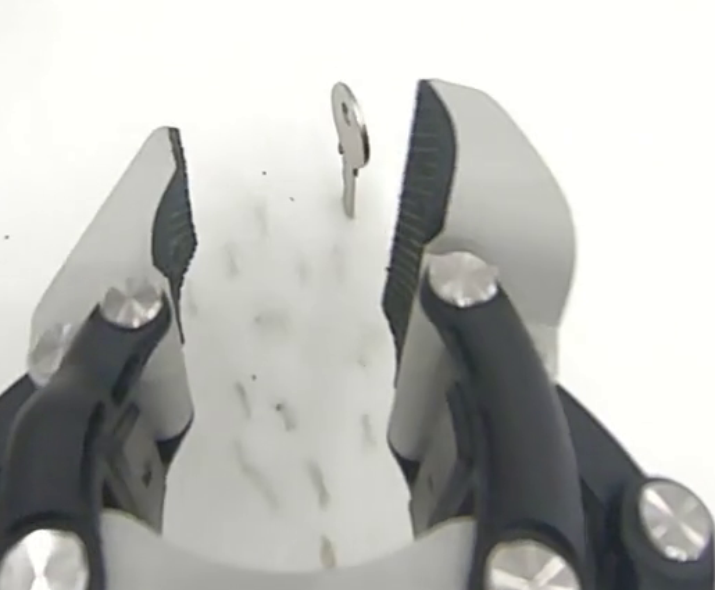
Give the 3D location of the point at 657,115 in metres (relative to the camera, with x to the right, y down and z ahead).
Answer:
(0.081, -0.048, 0.181)

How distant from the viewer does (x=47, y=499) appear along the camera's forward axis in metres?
0.066

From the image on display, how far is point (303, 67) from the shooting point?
161 millimetres

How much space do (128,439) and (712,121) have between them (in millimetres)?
173

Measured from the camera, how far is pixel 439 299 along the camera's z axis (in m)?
0.084

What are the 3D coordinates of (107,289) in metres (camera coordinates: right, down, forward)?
(-0.032, 0.000, 0.087)

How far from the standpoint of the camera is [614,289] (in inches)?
6.85

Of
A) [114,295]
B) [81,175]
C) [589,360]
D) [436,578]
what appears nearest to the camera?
[436,578]

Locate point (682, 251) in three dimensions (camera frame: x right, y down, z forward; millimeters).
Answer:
(82, -12, 179)

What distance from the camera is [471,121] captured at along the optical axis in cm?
10.0

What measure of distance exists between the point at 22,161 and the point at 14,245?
0.066 feet

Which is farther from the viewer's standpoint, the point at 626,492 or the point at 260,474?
the point at 260,474

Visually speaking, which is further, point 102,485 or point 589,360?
point 589,360

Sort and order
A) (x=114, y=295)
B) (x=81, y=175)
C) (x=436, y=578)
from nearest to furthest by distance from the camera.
(x=436, y=578) → (x=114, y=295) → (x=81, y=175)

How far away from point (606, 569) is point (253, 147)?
4.44 inches

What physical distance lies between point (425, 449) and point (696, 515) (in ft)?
0.093

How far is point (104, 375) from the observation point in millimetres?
79

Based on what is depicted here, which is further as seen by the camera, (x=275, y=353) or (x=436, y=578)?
(x=275, y=353)

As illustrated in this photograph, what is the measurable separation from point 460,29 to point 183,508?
13.4cm

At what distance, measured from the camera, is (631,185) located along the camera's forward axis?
178 millimetres

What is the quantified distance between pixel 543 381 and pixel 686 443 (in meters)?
0.112

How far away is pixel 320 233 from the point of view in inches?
6.25

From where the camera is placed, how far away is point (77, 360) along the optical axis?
0.080 meters
